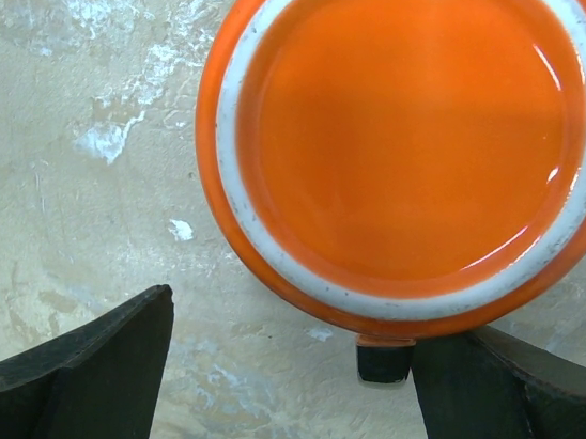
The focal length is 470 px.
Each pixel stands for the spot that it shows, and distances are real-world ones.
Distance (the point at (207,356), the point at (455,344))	4.9 in
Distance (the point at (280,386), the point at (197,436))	2.0 in
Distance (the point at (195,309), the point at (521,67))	6.1 in
